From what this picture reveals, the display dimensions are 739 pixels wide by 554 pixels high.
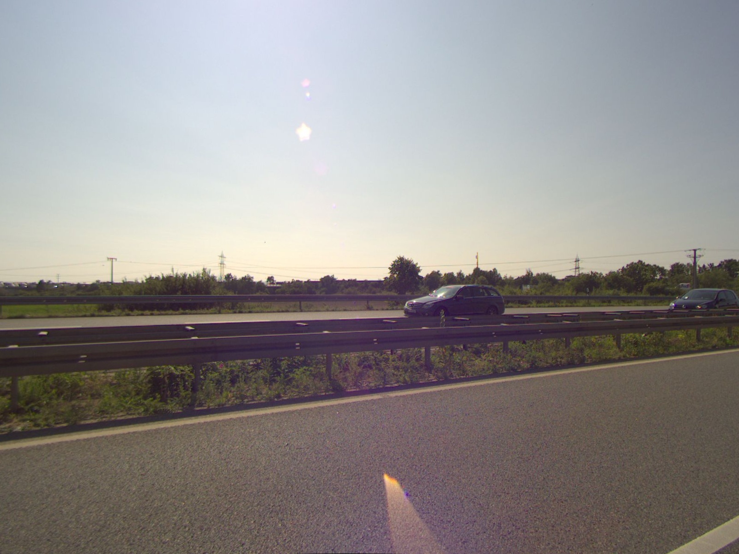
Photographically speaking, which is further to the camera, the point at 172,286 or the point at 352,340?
the point at 172,286

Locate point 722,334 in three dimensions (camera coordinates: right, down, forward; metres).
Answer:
(9.94, 1.55, 13.28)

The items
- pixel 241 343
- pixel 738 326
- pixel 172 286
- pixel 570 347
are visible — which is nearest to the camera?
pixel 241 343

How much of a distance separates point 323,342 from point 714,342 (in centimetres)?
1100

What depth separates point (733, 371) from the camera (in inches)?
323

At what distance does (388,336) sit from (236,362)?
245 cm

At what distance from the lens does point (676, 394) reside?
248 inches

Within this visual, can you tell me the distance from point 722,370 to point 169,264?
21.6 m

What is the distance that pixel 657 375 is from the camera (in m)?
7.62

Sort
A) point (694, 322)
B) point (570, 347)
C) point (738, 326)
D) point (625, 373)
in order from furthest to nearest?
point (738, 326), point (694, 322), point (570, 347), point (625, 373)

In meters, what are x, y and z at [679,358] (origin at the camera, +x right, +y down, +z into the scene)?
(6.30, 1.59, 9.53)

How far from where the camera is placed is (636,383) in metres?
6.93

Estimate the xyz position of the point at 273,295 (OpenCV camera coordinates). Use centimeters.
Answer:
(-467, 85, 2176)

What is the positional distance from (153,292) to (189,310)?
1623 millimetres

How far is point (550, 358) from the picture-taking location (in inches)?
351

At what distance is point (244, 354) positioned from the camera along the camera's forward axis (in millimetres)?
5998

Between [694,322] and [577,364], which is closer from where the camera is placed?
[577,364]

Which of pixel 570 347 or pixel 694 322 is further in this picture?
pixel 694 322

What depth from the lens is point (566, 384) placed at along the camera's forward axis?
267 inches

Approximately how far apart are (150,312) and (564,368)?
51.2ft

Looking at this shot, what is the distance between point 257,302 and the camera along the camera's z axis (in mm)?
24430

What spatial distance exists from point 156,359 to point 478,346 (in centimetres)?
672

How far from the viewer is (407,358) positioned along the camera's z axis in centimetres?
825
